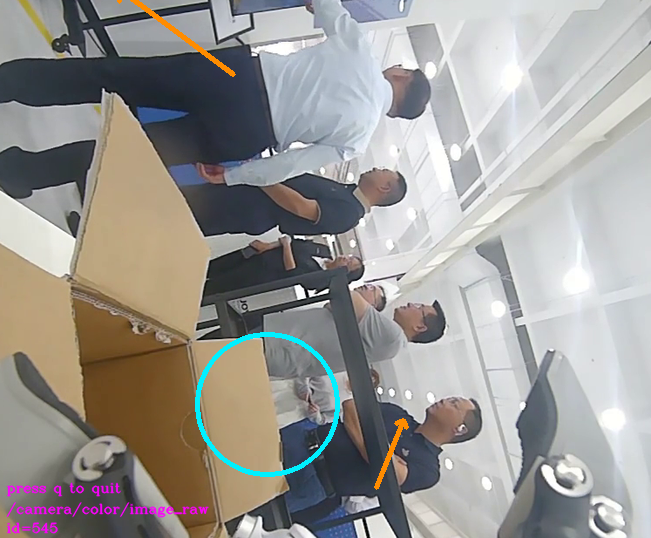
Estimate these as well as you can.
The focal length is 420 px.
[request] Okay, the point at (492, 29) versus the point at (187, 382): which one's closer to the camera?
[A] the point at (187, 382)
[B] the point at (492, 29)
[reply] A
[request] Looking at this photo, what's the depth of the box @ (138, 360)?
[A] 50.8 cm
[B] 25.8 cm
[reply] A
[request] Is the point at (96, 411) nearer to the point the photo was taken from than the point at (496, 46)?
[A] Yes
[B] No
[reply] A
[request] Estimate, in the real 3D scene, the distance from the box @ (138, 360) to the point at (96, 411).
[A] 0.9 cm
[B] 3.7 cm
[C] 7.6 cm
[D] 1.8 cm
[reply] C
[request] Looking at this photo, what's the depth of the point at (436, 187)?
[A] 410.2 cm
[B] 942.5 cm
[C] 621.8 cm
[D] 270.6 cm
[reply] C
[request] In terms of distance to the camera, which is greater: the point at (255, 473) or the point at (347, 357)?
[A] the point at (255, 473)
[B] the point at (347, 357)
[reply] B
